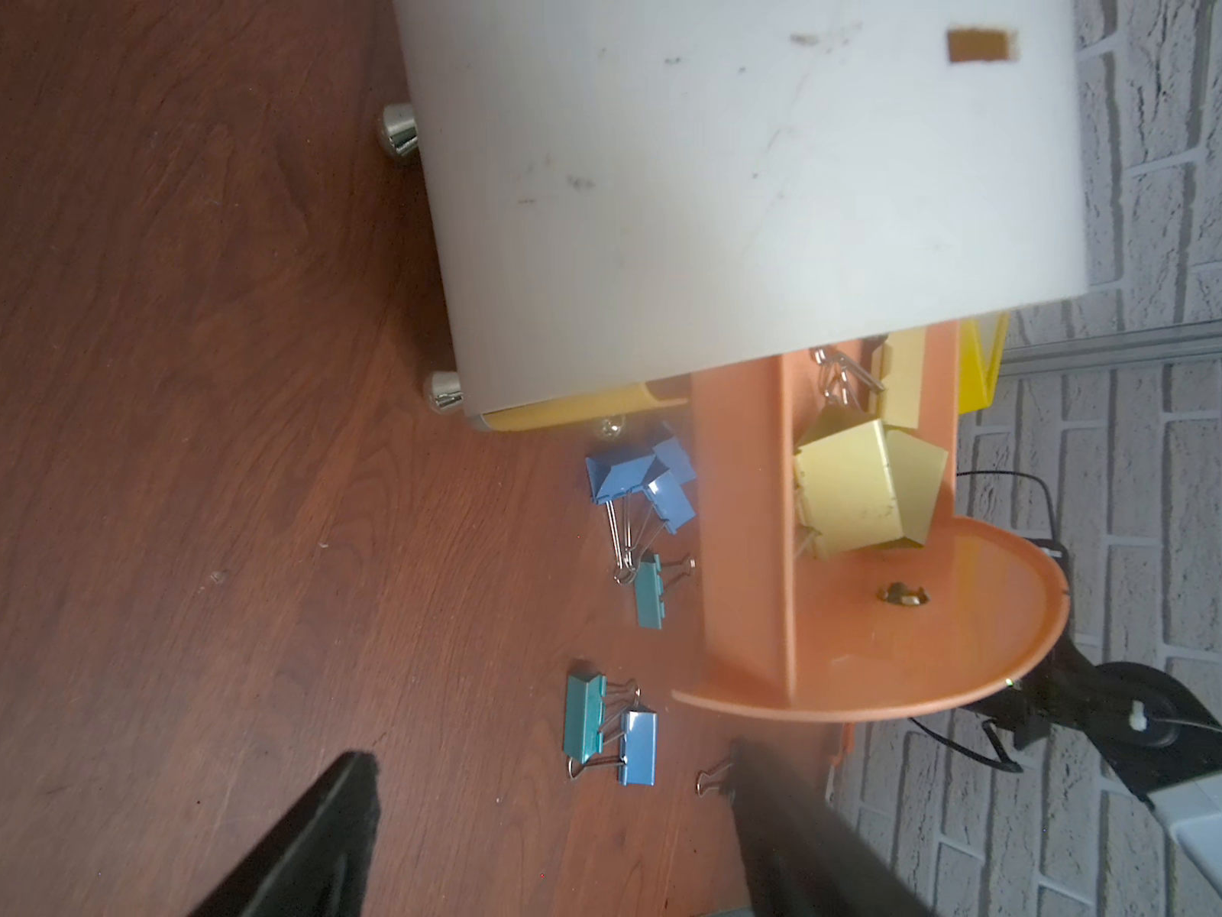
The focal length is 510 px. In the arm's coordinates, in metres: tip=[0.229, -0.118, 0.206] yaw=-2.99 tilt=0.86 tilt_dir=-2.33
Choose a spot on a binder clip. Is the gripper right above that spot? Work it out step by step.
Binder clip: pixel (589, 689)
Where the gripper would land: (279, 588)
Error right in the image ≈ 0.189 m
Error up in the image ≈ -0.090 m
Image right, in the arm's axes = (cos(yaw), sin(yaw)) = (cos(-2.99), sin(-2.99)) = (-0.989, -0.151)
Image up, in the arm's axes = (-sin(yaw), cos(yaw)) = (0.151, -0.989)
Move = error right × image right + error up × image up = 0.189 × (-0.989, -0.151) + (-0.090) × (0.151, -0.989) = (-0.201, 0.060) m
Goal = tip + move = (0.229, -0.118) + (-0.201, 0.060) = (0.028, -0.058) m
Length of the move = √((-0.201)² + 0.060²) = 0.210 m
Lined up (within 0.02 m)? 0.210 ≥ 0.02, so no
